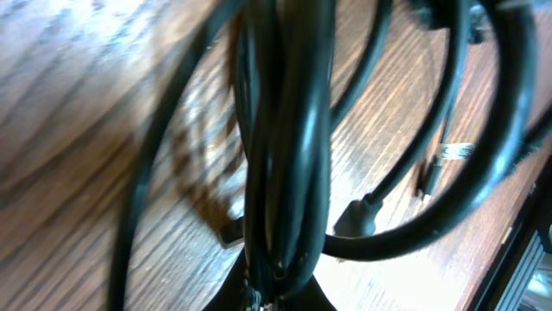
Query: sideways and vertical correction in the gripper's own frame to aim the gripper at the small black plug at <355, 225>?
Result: 1.8 in to the right / 1.4 in down
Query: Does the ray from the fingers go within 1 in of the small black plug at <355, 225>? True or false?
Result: false
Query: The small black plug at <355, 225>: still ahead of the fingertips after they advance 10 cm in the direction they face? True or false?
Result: false
